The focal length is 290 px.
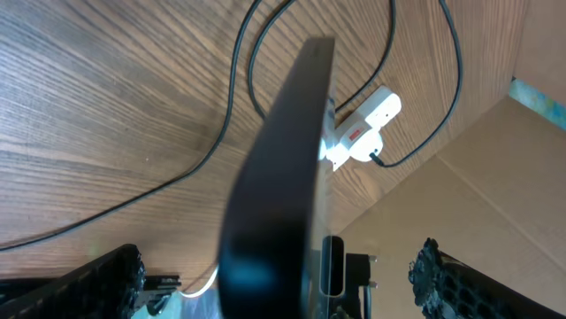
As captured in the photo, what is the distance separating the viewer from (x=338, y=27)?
31.1 cm

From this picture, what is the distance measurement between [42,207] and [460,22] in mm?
567

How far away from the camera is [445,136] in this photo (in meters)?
0.685

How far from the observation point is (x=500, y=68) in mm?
573

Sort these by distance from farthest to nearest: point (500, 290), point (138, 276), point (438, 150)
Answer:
point (438, 150)
point (138, 276)
point (500, 290)

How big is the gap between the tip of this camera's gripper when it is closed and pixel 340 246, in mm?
123

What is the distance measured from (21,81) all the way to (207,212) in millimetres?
279

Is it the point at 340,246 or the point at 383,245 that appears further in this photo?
the point at 383,245

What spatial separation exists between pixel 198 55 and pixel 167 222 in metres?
0.254

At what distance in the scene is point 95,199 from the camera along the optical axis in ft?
1.043

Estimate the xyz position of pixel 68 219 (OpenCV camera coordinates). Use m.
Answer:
(-0.241, 0.066, 0.318)

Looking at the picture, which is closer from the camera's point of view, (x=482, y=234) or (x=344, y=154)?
(x=344, y=154)

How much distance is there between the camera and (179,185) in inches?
14.48

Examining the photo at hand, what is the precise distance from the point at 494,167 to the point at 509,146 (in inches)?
2.31

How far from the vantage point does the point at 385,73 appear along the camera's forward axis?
0.407 meters

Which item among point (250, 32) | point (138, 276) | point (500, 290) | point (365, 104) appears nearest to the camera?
point (500, 290)

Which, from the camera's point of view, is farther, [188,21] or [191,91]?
[191,91]

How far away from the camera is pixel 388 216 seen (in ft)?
2.459

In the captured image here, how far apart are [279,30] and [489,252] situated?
0.648m

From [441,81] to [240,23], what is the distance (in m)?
0.393

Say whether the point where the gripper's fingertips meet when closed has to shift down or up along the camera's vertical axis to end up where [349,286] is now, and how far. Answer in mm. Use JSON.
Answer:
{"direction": "down", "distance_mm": 54}

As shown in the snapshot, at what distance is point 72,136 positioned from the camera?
25.5 cm

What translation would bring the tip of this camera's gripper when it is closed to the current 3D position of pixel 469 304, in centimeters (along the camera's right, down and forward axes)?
(4.8, 0.3, -2.2)

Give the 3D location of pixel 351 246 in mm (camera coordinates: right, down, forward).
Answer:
(182, 234, 774)

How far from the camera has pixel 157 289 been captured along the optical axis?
0.486m

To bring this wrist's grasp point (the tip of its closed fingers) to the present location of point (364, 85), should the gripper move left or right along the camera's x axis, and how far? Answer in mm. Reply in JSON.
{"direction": "right", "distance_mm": 114}

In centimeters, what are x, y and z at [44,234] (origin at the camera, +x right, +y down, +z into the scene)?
(-26.6, 8.3, 31.6)
